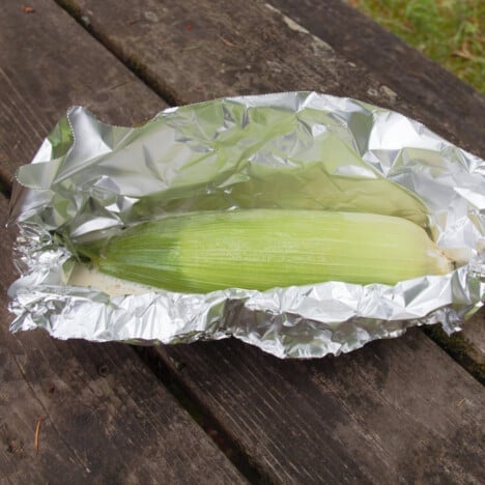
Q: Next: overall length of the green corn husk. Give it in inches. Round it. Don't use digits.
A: nine inches
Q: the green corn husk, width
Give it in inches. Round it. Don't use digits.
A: two inches
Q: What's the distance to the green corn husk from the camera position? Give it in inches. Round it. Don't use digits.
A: twenty-two inches
